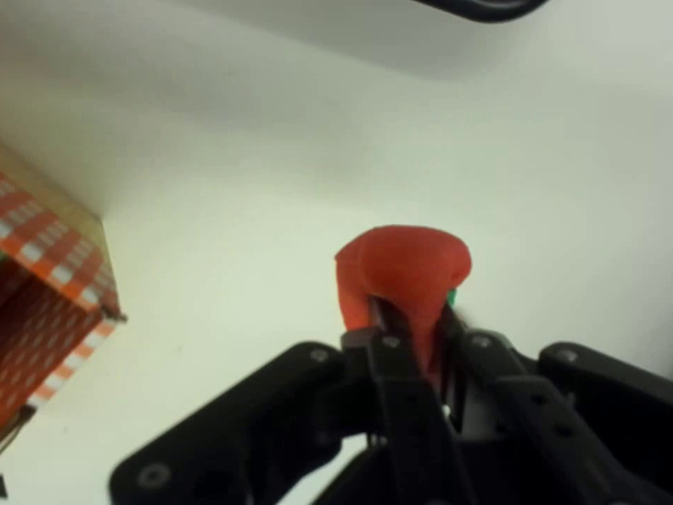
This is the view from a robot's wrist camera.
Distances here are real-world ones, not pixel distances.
the spot at pixel <521, 247>–the spot at pixel <179, 229> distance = 18.1 centimeters
d(the spot at pixel <400, 43>, the spot at pixel <369, 23>) = 1.7 centimeters
the spot at pixel <241, 32>–the spot at pixel <362, 304> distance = 13.8 centimeters
the spot at pixel <88, 420> camera distance = 28.5 centimeters
depth offset the spot at pixel <521, 247> relative to the spot at pixel <241, 32> = 6.2 centimeters
the spot at pixel <362, 304> or the spot at pixel <400, 43> in front = the spot at pixel <362, 304>
the spot at pixel <369, 23> distance from lens = 22.9 centimeters
